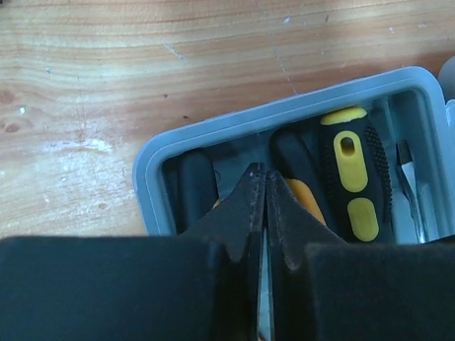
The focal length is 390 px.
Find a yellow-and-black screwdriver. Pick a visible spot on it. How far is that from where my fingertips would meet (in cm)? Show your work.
Where the fingertips would meet: pixel (264, 177), depth ≈ 14.9 cm
Yellow-and-black screwdriver: pixel (355, 174), depth ≈ 14.0 cm
Forward = object depth − fingertip depth = 14.0 − 14.9 = -0.9 cm
Right of the fingertips ≈ 3.3 cm
Down from the fingertips ≈ -0.2 cm
Total distance = √(forward² + right² + down²) = √((-0.9)² + 3.3² + (-0.2)²) = 3.4 cm
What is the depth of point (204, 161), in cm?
13.1
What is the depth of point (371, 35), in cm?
16.7
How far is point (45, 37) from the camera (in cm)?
13.6
